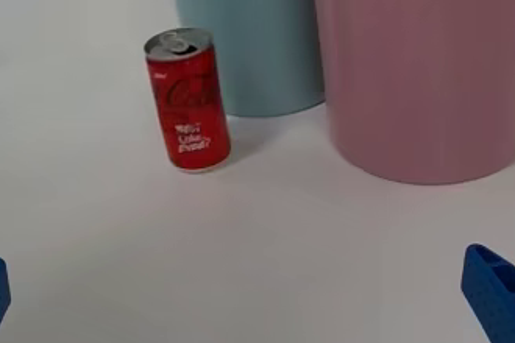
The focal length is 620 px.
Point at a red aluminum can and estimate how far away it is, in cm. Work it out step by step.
Position in the image: (183, 72)
Endpoints: (175, 30), (203, 169)
Span in the image = √((203 − 175)² + (169 − 30)²) = 142 px
Real span ≈ 11.0 cm
Depth = focal length × real span / span in the image = 620 × 11.0 / 142 = 48.0 cm
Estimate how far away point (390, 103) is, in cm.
41.4
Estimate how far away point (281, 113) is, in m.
0.54
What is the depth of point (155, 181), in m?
0.48
